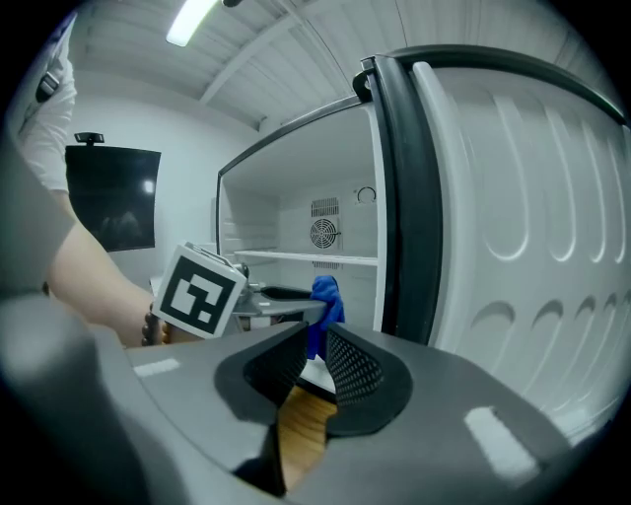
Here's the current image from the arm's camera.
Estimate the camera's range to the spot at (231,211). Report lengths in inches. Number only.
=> 14.0
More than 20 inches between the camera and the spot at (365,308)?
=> no
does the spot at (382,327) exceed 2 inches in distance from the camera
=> yes
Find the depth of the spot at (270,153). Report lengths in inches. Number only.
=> 9.6
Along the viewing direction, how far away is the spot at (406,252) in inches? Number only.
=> 3.5
